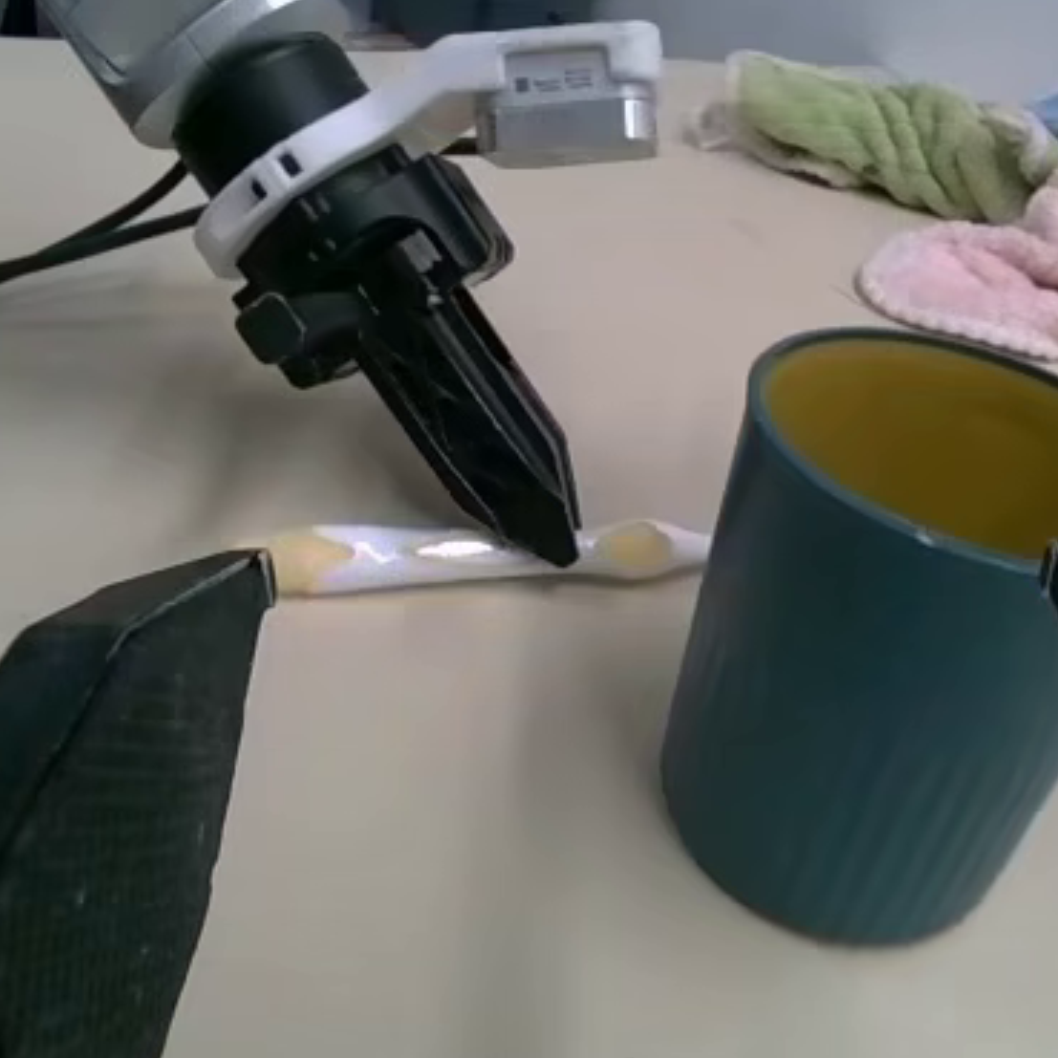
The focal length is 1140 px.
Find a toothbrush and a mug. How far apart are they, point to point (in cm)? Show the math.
Toothbrush: at (331, 560), depth ≈ 27.6 cm
Mug: at (873, 732), depth ≈ 19.2 cm
Difference in the image plane ≈ 11.6 cm
Depth difference = 27.6 − 19.2 = 8.4 cm
Straight-line distance = √(difference in the image plane² + depth difference²) = √(11.6² + 8.4²) = 14.3 cm
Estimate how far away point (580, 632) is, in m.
0.281
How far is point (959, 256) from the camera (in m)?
0.565
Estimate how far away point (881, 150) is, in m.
0.648
